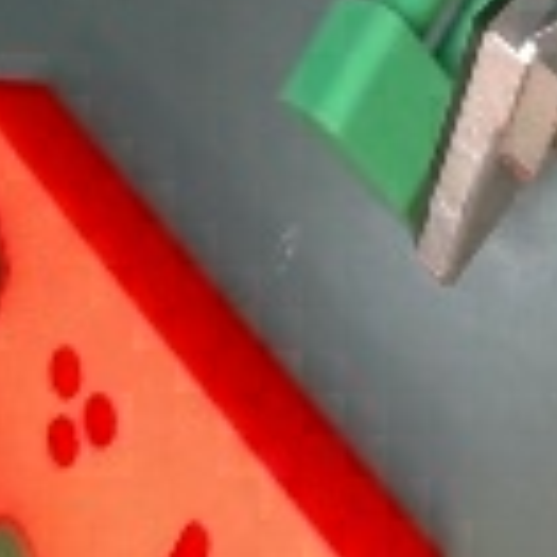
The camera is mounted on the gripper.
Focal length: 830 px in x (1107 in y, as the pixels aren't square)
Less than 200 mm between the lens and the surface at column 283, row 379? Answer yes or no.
No
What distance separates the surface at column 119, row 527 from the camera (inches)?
Approximately 12.0 in
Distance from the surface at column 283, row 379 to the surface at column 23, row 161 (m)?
Approximately 0.118 m
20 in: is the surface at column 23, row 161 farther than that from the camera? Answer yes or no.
No
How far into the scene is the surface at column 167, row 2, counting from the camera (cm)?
Approximately 33.5 cm
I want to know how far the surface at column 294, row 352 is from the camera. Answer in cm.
Approximately 32.1 cm
